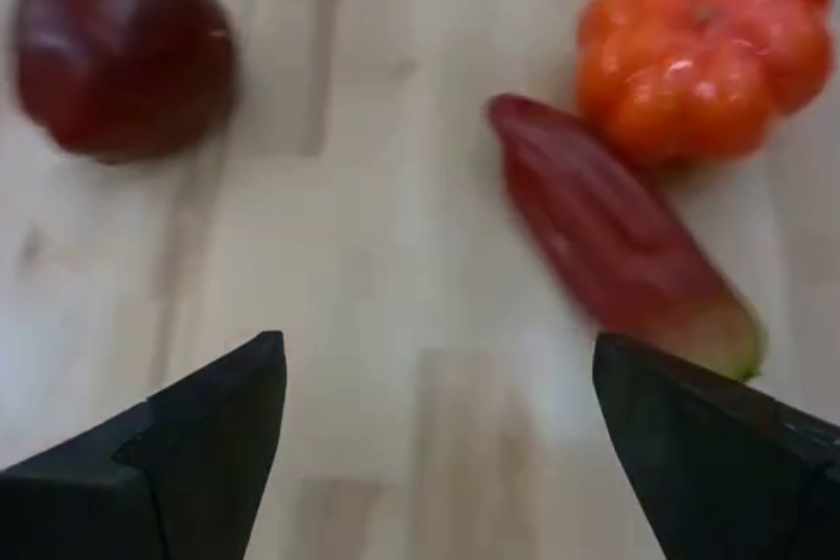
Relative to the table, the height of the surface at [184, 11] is 5.6 cm.
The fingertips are 9.8 cm off the table.
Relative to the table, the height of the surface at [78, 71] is 5.9 cm.
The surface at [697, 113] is 4.9 cm above the table.
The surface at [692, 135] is 4.2 cm above the table.
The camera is 20.9 cm above the table.
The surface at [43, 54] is 6.2 cm above the table.
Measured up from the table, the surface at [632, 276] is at 3.2 cm.
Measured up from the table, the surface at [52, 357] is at 0.0 cm.
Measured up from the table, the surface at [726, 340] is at 3.4 cm.
